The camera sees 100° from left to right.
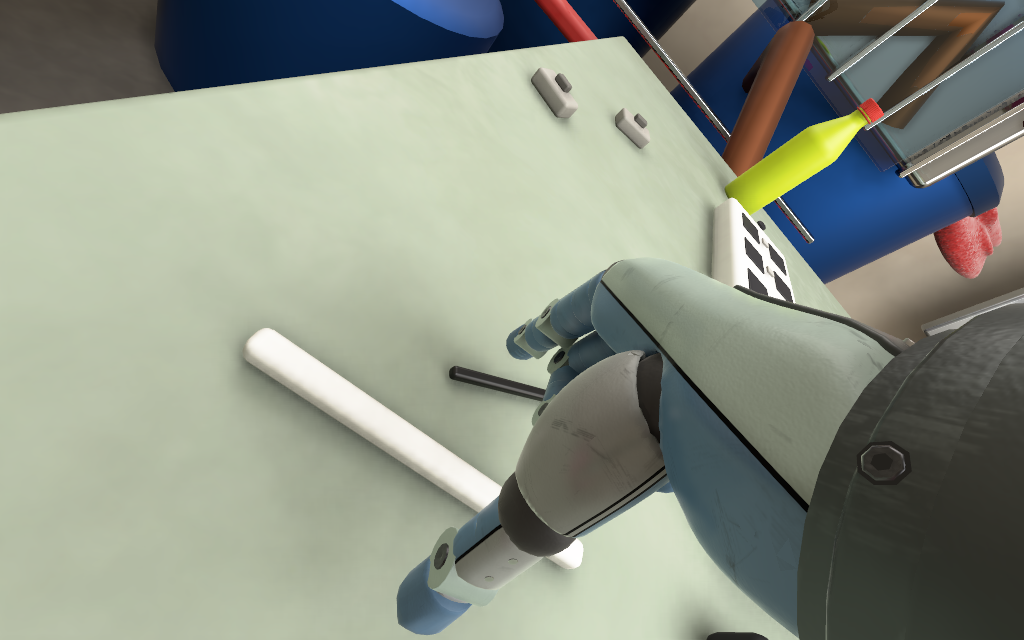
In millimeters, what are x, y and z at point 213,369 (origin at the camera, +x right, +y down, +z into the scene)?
(-99, 16, 142)

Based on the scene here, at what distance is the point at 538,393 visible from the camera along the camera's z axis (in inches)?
8.78

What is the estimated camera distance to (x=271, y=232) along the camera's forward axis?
0.179m

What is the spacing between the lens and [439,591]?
10.1 centimetres

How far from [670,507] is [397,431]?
18.2 centimetres

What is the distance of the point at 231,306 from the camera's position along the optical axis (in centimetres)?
15.5

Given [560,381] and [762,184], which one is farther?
[762,184]

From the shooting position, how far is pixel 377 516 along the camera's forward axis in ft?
0.500

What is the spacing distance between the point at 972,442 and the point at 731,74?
60.76 inches

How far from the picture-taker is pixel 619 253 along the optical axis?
37.6 centimetres

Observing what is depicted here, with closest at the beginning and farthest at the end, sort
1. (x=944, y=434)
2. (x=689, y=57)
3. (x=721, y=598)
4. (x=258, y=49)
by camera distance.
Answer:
(x=944, y=434), (x=721, y=598), (x=258, y=49), (x=689, y=57)

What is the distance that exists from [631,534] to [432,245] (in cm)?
18.7

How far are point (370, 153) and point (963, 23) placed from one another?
1211mm

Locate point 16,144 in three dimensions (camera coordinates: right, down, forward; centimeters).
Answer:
(-15.9, -5.6, 13.8)

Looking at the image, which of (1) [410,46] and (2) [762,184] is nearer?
(2) [762,184]

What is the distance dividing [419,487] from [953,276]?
9.726 feet

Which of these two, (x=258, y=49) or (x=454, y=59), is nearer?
(x=454, y=59)

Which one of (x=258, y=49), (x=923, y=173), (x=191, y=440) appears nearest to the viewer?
(x=191, y=440)

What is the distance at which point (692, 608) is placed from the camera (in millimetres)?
228

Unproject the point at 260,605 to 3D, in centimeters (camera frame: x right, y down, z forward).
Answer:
(-7.2, 8.1, 12.2)

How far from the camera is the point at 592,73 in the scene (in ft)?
1.934

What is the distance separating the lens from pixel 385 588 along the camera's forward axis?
143 millimetres

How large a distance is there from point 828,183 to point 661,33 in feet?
2.781
